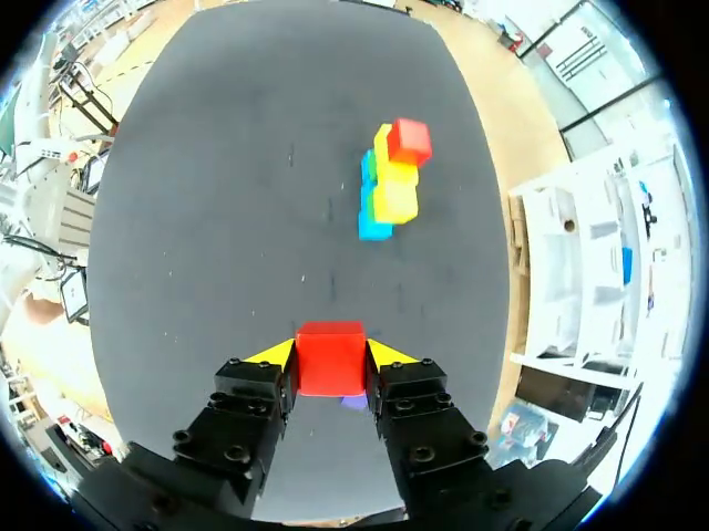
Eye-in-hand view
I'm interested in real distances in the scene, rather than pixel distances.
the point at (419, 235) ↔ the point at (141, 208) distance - 0.380 metres
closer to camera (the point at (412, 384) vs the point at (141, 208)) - The point at (412, 384)
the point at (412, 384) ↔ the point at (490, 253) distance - 0.326 metres
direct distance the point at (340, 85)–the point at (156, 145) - 0.296 metres
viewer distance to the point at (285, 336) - 0.251 metres
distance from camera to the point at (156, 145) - 0.237 metres
